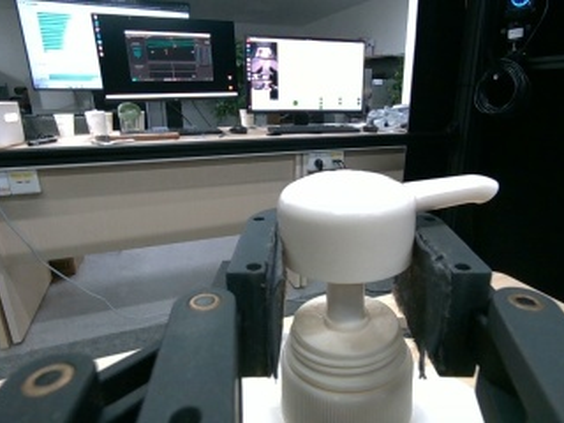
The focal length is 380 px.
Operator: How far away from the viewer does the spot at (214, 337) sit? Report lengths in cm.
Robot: 6.5 cm or so.
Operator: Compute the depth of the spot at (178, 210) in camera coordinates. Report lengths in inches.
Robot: Around 61.6 in.
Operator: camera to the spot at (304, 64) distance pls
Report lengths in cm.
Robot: That's 177.8 cm.
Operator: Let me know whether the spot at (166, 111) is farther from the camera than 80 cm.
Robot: Yes.
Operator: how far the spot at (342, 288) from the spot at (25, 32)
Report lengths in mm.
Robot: roughly 4282 mm
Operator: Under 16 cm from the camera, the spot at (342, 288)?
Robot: Yes.
